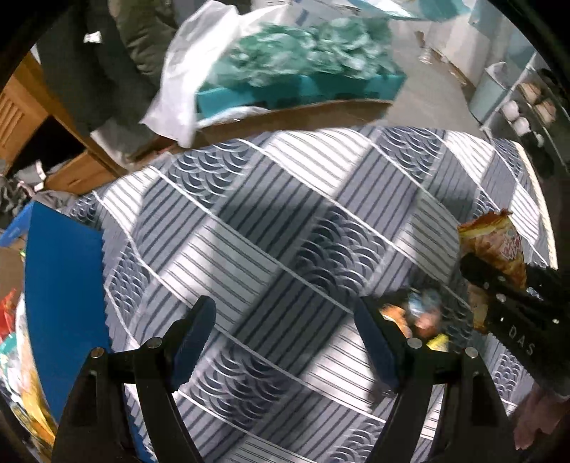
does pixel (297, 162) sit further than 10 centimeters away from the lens yes
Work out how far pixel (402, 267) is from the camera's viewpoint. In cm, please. 17.8
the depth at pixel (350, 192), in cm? 18.9
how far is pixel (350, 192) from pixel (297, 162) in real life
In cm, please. 5.5
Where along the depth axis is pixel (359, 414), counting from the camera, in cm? 14.3
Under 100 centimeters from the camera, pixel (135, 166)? yes
